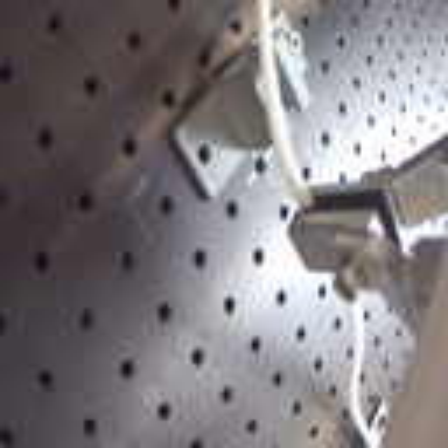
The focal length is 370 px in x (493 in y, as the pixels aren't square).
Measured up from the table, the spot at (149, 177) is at 0 cm.
